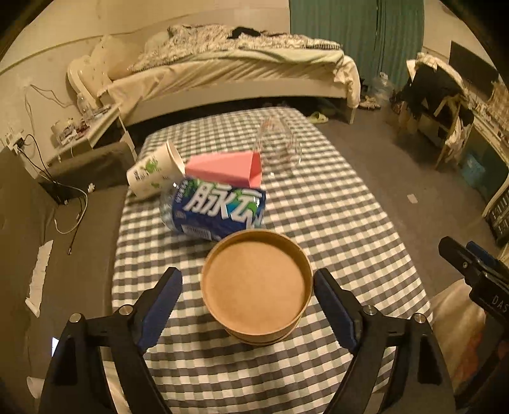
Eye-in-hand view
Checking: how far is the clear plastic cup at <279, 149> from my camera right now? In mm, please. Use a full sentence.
From the viewpoint of this photo, the clear plastic cup at <279, 149> is 335 millimeters away.
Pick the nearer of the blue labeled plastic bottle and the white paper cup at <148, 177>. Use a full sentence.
Weighing the blue labeled plastic bottle against the white paper cup at <148, 177> for camera distance, the nearer is the blue labeled plastic bottle.
